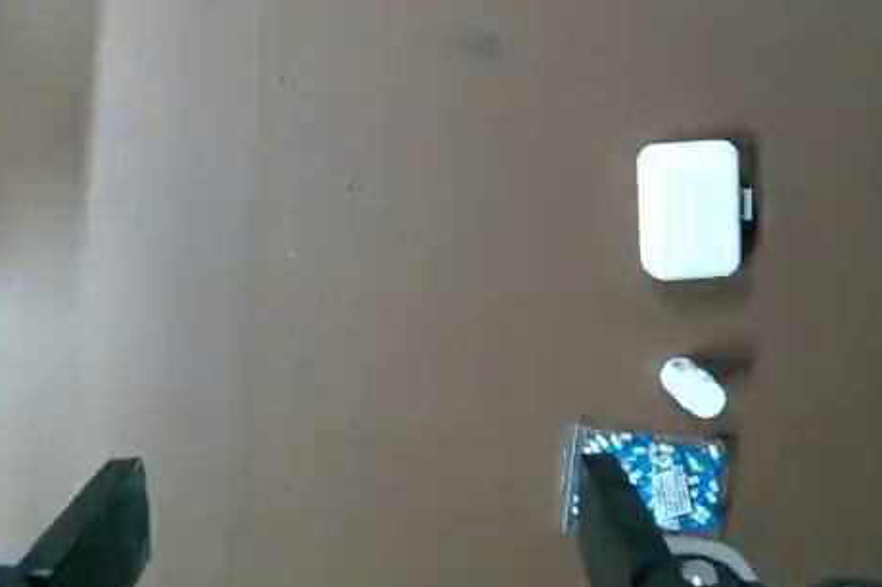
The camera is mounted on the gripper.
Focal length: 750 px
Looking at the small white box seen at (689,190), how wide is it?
0.079 m.
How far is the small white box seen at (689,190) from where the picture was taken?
0.573 m.
